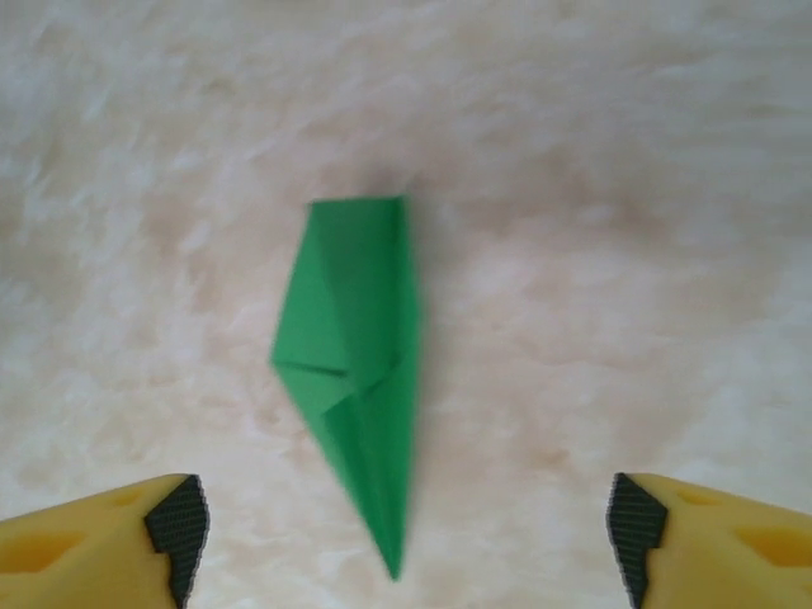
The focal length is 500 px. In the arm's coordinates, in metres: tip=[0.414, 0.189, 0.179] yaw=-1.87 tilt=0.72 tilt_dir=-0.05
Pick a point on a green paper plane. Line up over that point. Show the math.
Green paper plane: pixel (348, 336)
Going straight down, the gripper lands at: (477, 458)
Error right in the picture ≈ -0.058 m
Error up in the picture ≈ 0.059 m
Picture right, in the arm's axes = (cos(yaw), sin(yaw)) = (cos(-1.87), sin(-1.87)) = (-0.295, -0.956)
Picture up, in the arm's axes = (-sin(yaw), cos(yaw)) = (0.956, -0.295)
Move = error right × picture right + error up × picture up = -0.058 × (-0.295, -0.956) + 0.059 × (0.956, -0.295) = (0.074, 0.038) m
New position = tip + move = (0.414, 0.189) + (0.074, 0.038) = (0.488, 0.227) m
Length of the move = √(0.074² + 0.038²) = 0.083 m
Lined up before moving (within 0.02 m)? 0.083 ≥ 0.02, so no
